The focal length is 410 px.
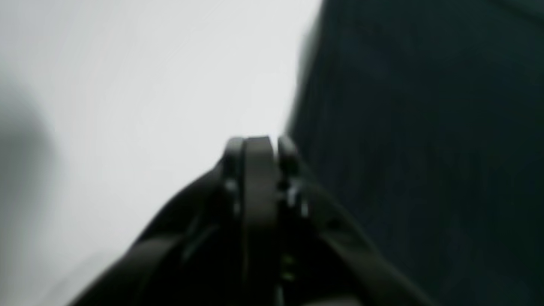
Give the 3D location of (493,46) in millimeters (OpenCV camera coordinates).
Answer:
(151, -73, 288)

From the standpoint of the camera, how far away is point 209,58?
24.9cm

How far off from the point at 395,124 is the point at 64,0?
0.707ft

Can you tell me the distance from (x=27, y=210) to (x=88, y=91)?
73 mm

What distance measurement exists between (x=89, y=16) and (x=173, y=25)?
5.0 cm

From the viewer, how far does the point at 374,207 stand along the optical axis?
23.5 cm

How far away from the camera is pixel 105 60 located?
0.237 metres

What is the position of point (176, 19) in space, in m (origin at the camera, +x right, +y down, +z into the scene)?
(-0.060, -0.083, 0.254)

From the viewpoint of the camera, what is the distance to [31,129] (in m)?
0.217

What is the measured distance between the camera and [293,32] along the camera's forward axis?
0.265 m

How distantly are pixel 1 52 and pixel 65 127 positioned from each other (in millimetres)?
60

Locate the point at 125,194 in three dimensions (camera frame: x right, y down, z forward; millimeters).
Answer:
(-79, 22, 215)

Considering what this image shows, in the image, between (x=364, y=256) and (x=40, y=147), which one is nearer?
(x=364, y=256)

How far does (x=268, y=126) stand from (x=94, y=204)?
10.5 cm

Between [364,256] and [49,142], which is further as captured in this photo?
[49,142]

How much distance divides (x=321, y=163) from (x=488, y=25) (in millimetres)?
164

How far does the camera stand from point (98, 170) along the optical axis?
21.6cm

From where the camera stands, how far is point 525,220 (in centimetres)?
25.0

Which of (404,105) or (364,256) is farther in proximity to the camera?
(404,105)

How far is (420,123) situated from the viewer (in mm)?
258

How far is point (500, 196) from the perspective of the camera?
0.831ft
